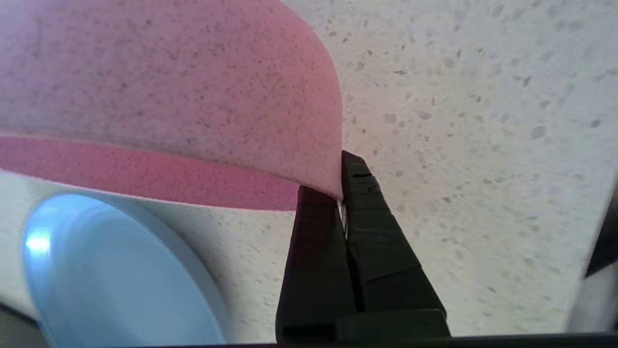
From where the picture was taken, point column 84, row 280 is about 270 mm away.
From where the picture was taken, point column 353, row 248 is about 85 mm away.
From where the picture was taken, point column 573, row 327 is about 143 mm away.
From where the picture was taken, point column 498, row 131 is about 128 mm away.
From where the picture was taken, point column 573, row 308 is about 138 mm away.
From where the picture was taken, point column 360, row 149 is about 153 mm away.
